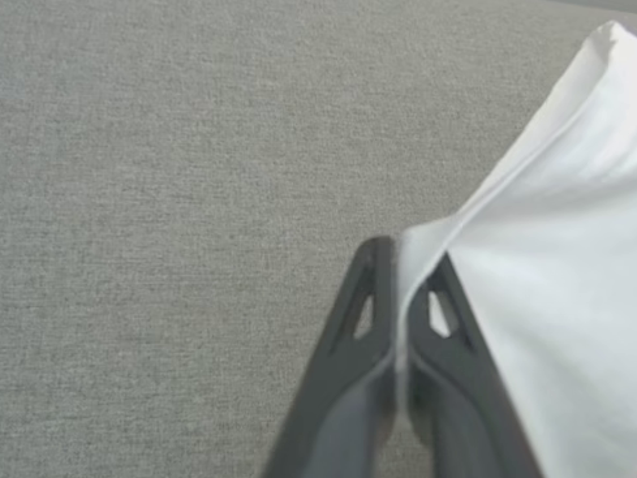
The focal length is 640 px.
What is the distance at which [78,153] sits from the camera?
30.4cm

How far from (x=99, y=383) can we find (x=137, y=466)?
0.114 feet

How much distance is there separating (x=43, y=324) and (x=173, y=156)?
0.097 m

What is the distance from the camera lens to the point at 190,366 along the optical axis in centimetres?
26.0

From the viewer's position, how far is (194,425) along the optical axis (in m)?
0.249

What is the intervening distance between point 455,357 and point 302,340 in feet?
0.652

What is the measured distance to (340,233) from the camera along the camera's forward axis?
0.992ft

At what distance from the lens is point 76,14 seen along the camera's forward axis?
0.358 metres

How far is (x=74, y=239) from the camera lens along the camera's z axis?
0.921 feet

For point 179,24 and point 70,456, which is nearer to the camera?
point 70,456

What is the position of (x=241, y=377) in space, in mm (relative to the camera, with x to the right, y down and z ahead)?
(-30, 55, 261)

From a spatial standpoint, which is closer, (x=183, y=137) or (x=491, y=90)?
(x=183, y=137)

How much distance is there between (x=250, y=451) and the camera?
9.76 inches

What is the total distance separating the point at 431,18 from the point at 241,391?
0.287 m

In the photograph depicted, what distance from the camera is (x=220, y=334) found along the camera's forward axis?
26.8cm

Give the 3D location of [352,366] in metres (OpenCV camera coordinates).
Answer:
(0.004, 0.015, 0.077)

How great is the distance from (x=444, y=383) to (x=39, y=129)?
284 mm

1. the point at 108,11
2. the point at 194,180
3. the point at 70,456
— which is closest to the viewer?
the point at 70,456

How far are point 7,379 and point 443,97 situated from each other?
26.3cm

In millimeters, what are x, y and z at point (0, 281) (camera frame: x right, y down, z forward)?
(-126, 17, 266)

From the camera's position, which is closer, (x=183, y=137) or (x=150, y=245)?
(x=150, y=245)

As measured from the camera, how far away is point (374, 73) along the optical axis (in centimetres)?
37.1

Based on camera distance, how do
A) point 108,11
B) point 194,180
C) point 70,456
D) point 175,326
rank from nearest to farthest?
1. point 70,456
2. point 175,326
3. point 194,180
4. point 108,11
